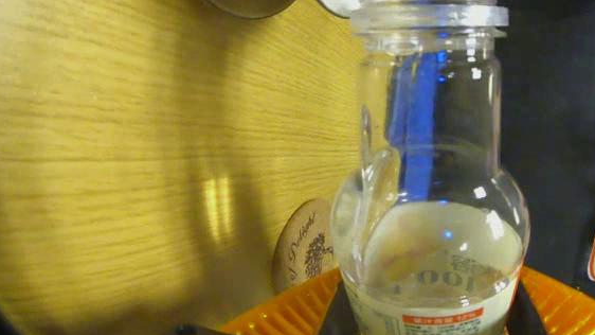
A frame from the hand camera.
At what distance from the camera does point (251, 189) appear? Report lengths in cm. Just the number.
18.0

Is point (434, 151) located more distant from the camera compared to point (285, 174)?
no

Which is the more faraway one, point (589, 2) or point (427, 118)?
point (589, 2)

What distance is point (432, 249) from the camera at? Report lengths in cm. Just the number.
7.5

